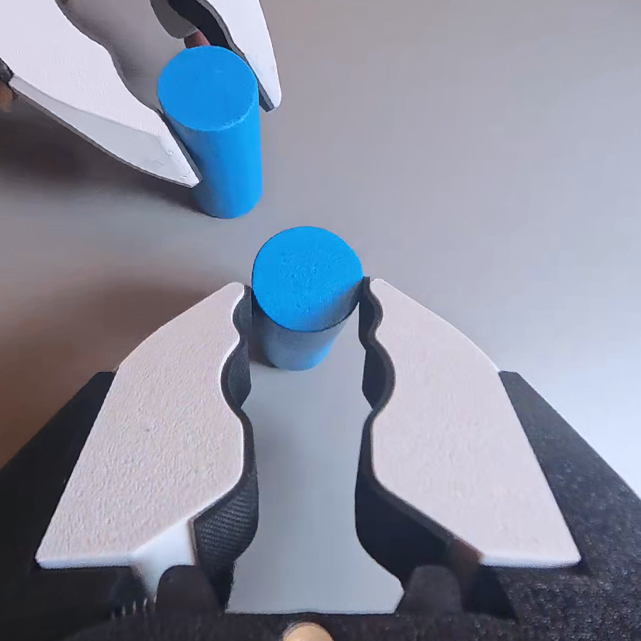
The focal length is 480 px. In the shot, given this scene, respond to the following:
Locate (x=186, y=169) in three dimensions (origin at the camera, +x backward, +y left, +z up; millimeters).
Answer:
(-153, 43, 49)

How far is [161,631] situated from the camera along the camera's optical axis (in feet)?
0.168

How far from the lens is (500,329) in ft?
0.641

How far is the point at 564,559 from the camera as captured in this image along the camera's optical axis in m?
0.063

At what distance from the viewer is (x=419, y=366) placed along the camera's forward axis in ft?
0.315

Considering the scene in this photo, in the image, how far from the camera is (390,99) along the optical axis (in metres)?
0.222

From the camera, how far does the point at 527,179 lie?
21.6cm

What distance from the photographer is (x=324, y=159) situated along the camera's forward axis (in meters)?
0.211

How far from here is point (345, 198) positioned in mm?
206

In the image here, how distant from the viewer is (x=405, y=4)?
237 millimetres
